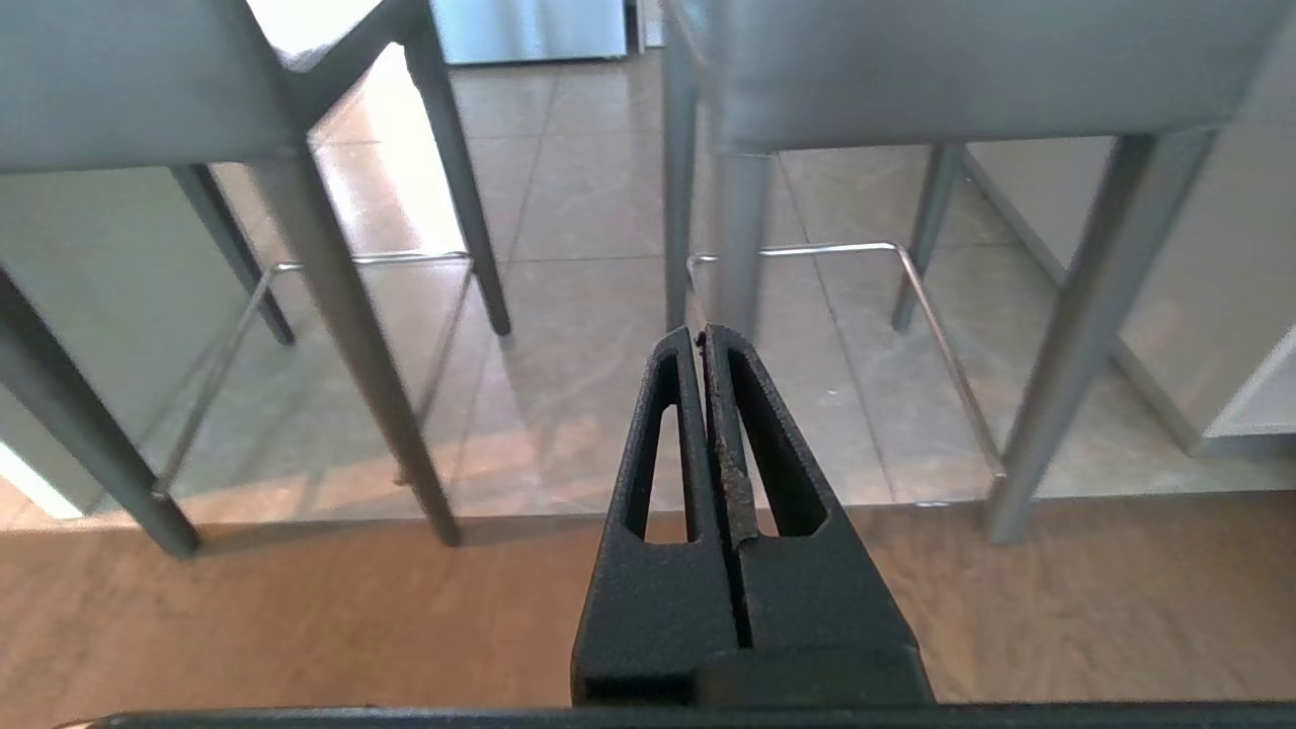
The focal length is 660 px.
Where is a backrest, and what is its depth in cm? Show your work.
Location: (830, 72)
Edge pixels: (703, 75), (1251, 75)
Span in pixels = 1251 - 703 = 548 px
Actual span: about 36.5 cm
Depth = focal length * actual span / span in pixels = 660 * 36.5 / 548 = 44.0 cm
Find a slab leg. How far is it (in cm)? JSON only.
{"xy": [1154, 165], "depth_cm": 48.2}
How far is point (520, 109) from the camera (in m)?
1.854
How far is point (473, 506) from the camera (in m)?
0.878
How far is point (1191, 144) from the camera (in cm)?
46.8
